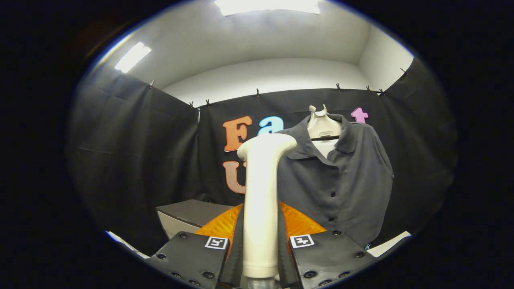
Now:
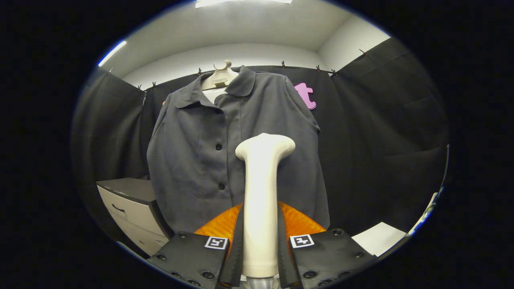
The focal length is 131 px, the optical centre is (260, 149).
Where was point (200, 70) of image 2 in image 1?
[257, 91]
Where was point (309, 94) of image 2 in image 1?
[365, 119]
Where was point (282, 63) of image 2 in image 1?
[336, 85]
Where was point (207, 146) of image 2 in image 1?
[325, 195]
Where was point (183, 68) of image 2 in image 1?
[234, 84]
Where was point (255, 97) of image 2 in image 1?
[357, 153]
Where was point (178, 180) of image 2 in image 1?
hidden
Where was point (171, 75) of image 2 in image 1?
[222, 92]
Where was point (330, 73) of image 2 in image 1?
[378, 93]
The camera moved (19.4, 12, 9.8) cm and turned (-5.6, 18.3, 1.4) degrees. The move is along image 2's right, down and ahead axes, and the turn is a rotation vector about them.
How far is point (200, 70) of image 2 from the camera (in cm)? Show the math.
In image 1: (257, 91)
Lens distortion: too large to triangulate
Estimated depth ≈ 98.6 cm
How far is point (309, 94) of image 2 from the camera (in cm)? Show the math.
In image 1: (365, 119)
Lens distortion: too large to triangulate
Estimated depth ≈ 96.2 cm
